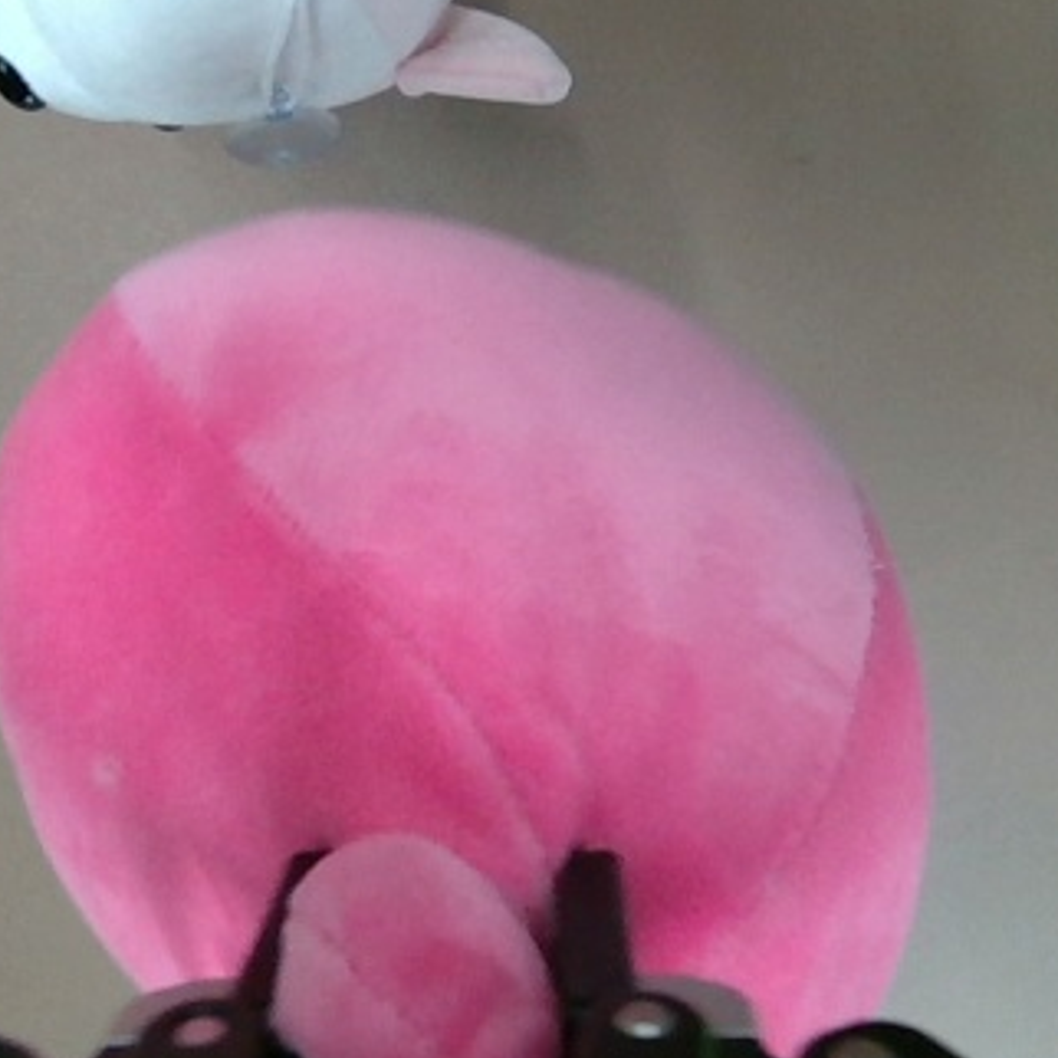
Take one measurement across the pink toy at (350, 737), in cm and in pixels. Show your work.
Actual size ≈ 12.9 cm
Edge pixels: (80, 906), (819, 445)
Apparent size = sqrt((819 - 80)^2 + (906 - 445)^2) = 871 px
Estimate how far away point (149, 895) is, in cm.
16.7
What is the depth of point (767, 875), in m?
0.166
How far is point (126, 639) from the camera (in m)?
0.176
